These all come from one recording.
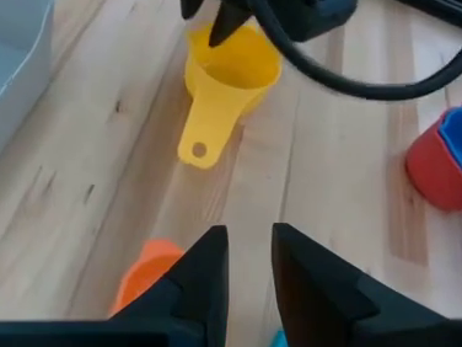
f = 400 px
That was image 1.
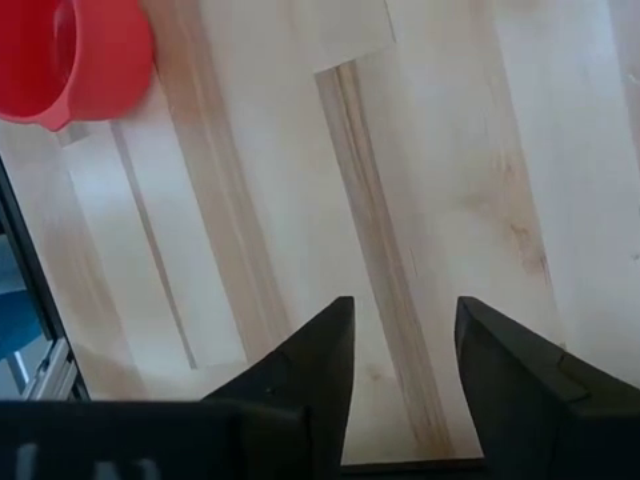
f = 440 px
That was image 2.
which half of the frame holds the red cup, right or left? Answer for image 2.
left

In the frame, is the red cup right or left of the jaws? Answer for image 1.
right

